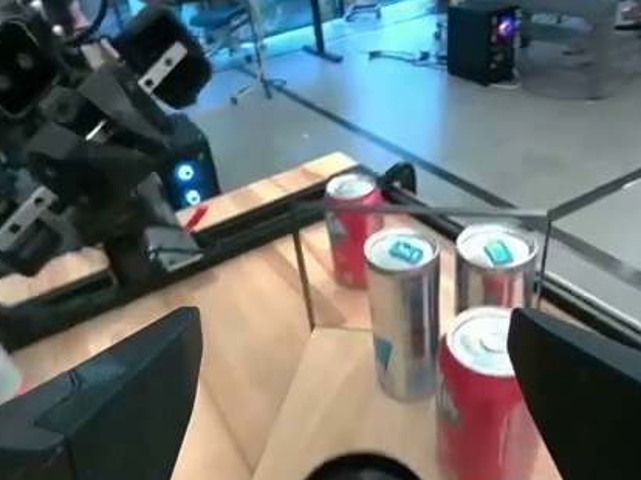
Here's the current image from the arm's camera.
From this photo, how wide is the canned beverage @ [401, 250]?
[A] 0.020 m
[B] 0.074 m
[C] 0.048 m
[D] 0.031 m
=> [C] 0.048 m
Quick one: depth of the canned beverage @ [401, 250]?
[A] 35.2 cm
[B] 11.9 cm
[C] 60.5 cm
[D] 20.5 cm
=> [A] 35.2 cm
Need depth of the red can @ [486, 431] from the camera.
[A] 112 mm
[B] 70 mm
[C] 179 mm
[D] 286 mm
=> [D] 286 mm
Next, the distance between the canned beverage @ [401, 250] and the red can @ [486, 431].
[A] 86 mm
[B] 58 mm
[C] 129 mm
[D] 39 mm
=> [C] 129 mm
